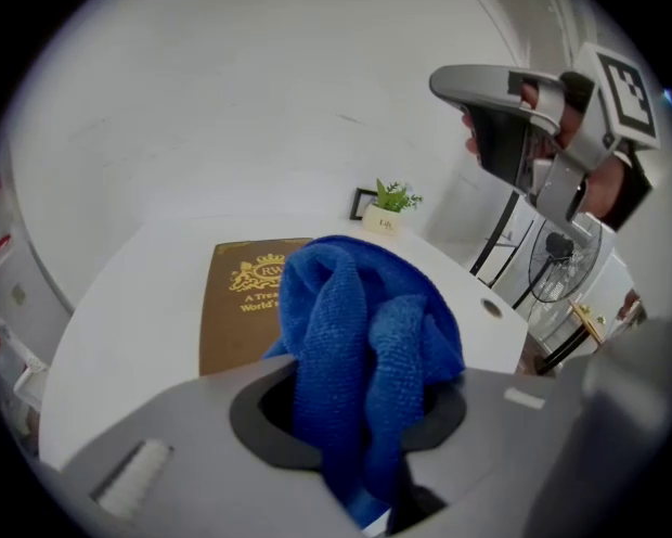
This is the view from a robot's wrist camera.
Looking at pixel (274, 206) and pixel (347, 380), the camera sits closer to pixel (347, 380).
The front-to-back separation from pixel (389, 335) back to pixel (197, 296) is 13 cm.
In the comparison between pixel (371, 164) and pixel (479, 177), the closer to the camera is pixel (371, 164).
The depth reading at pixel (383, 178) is 54 cm.
